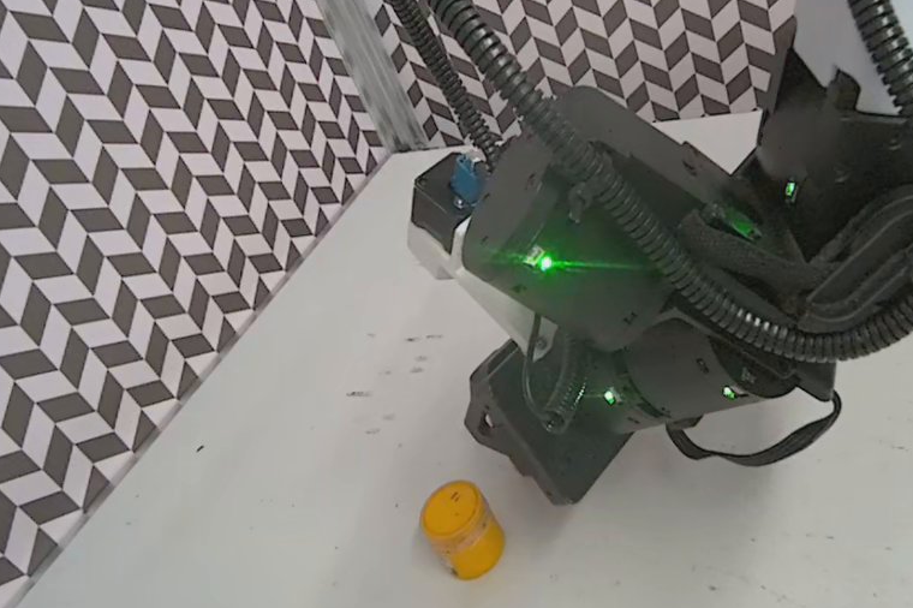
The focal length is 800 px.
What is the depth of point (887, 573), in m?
0.338
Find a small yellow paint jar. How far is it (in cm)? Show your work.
Pixel: (458, 517)
Edge pixels: (436, 492), (492, 567)
Size in pixels = √((492 - 436)² + (567 - 492)²) = 94 px
True size ≈ 4.4 cm
Depth = focal length · true size / size in pixels = 800 · 4.4 / 94 = 37.4 cm
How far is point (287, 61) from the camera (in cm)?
74.4
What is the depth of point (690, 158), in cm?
28.1
